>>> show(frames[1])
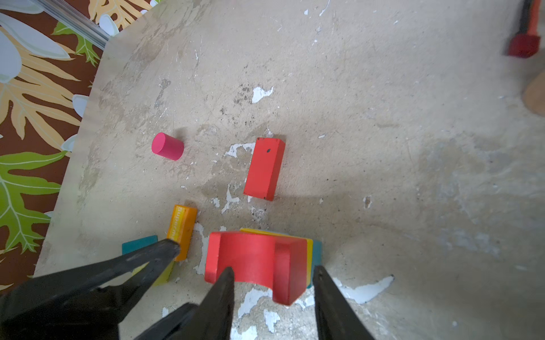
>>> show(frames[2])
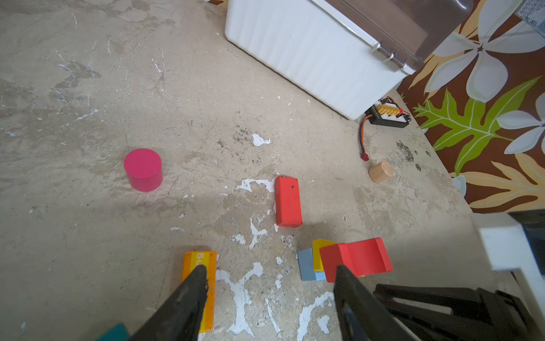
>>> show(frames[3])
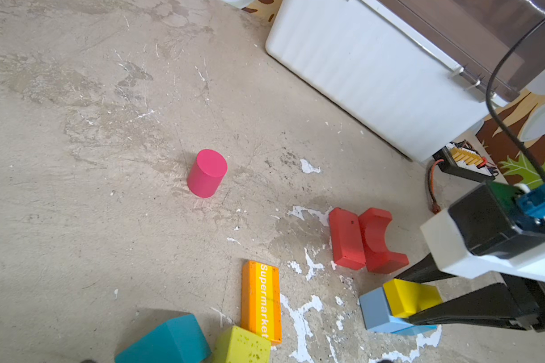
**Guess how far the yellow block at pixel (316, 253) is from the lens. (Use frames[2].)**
20.0 centimeters

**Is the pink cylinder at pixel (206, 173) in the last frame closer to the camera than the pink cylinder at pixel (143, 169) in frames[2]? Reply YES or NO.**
NO

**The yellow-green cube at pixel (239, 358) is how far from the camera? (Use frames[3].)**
19.1 centimeters

